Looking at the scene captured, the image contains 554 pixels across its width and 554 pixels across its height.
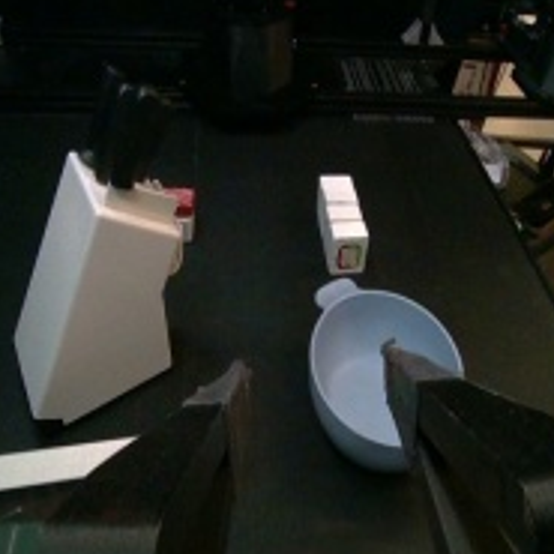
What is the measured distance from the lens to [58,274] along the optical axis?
345 millimetres

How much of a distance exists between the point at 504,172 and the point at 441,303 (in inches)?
21.56

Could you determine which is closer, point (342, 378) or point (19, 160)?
point (342, 378)

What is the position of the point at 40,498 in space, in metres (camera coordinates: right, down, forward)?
(-0.158, 0.112, 0.320)

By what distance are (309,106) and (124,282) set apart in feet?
1.387

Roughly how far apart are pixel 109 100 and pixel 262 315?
0.195 m

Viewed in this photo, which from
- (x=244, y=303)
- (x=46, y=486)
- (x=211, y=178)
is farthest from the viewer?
(x=211, y=178)

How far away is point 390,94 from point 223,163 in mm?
282

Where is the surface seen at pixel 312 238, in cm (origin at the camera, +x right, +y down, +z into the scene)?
(4.0, -3.2, 52.1)

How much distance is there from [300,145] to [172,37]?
0.330 m

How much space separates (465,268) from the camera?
1.638 feet

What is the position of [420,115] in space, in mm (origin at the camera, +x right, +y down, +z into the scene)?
(218, -184, 705)

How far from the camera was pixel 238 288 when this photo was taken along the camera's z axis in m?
0.470

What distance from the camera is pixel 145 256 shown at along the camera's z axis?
343 mm

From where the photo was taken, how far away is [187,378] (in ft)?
1.322

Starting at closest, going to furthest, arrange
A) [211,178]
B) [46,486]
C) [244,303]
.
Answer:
[46,486]
[244,303]
[211,178]

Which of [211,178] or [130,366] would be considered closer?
[130,366]

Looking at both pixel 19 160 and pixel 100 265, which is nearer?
pixel 100 265

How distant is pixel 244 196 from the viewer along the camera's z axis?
1.845 feet

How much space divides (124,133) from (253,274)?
19.8 cm

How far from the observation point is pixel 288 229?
0.529 m

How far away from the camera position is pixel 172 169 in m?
0.589

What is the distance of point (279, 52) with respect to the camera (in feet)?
2.221
